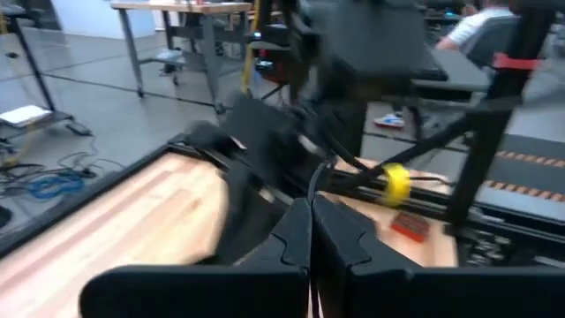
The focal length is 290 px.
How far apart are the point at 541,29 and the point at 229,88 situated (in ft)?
10.055

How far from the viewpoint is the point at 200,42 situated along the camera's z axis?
122.85 inches

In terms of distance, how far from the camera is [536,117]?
2.893 metres

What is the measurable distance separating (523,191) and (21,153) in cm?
366.3

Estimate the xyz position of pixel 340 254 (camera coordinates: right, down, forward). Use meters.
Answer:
(0.013, 0.022, 0.068)

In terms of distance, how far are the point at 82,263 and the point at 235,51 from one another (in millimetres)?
3264

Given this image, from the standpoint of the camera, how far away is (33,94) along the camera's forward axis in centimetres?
274.5

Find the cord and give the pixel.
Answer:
(315, 177)

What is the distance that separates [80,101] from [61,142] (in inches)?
40.60

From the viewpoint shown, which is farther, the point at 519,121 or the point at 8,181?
the point at 519,121

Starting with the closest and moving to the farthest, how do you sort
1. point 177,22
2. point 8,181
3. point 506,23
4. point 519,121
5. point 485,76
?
point 485,76 → point 506,23 → point 8,181 → point 519,121 → point 177,22

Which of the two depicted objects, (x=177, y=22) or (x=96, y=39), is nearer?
(x=177, y=22)

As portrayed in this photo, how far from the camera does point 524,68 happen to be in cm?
40.7

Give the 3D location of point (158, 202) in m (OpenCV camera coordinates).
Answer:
(-0.274, 0.089, 0.618)

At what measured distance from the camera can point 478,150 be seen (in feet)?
1.600

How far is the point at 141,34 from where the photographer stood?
433.0 cm

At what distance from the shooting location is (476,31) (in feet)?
6.044

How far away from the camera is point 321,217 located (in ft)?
0.280
